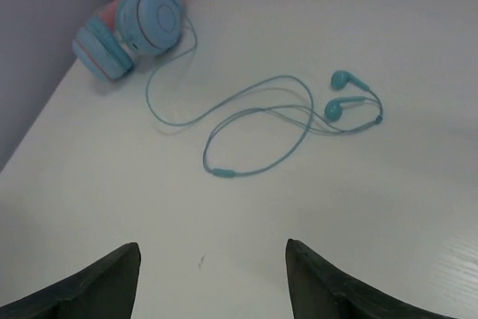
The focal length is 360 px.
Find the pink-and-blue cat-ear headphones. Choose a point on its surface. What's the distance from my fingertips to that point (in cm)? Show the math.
Where the fingertips would meet: at (212, 250), depth ~ 14.9 cm
Pink-and-blue cat-ear headphones: at (148, 15), depth ~ 43.5 cm
Ahead = object depth - fingertip depth = 43.5 - 14.9 = 28.6 cm
Right of the fingertips ~ -8.7 cm
Down from the fingertips ~ -24.9 cm
Straight-line distance = sqrt(ahead**2 + right**2 + down**2) = sqrt(28.6**2 + (-8.7)**2 + (-24.9)**2) = 38.9 cm
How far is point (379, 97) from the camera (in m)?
0.322
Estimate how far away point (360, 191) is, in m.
0.296
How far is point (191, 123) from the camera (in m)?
0.418
